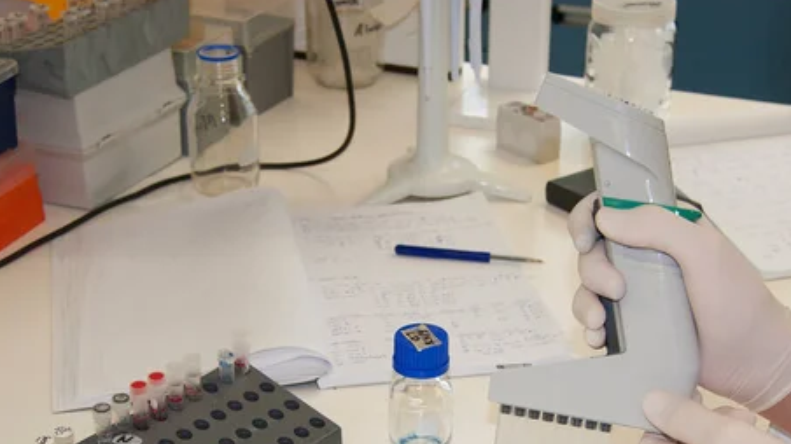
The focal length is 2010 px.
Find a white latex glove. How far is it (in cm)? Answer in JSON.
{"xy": [716, 298], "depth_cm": 124.2}
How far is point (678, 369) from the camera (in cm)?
114.7
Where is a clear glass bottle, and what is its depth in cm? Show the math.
Position in the image: (223, 124)
Endpoints: (217, 46), (224, 193)
Apparent span = sqrt((224 - 217)**2 + (193 - 46)**2) = 147 px
True span ~ 12.2 cm
Depth = focal length * true span / apparent span = 2010 * 12.2 / 147 = 166.8 cm
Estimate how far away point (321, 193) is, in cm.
165.6
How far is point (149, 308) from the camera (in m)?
1.434
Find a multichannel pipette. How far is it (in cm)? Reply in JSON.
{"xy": [581, 390], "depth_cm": 114.2}
